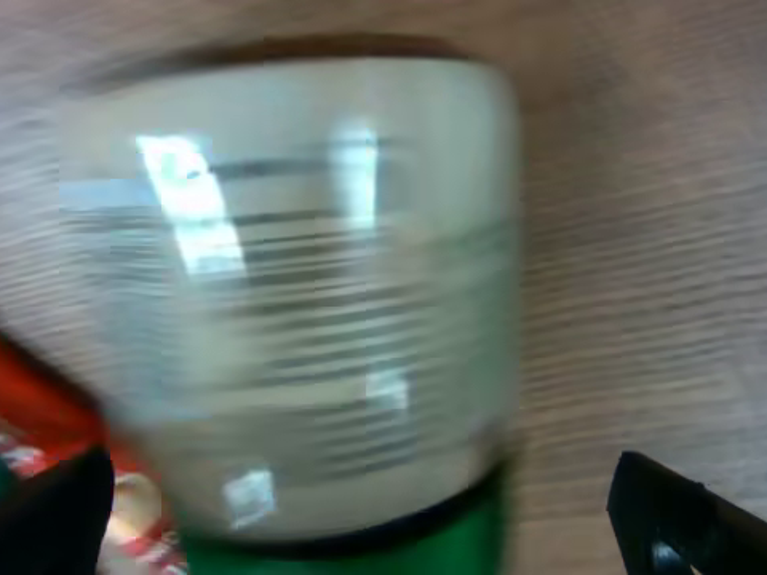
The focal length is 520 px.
Give me the width of the jar located at (304, 288), please.
=> 11.2 centimetres
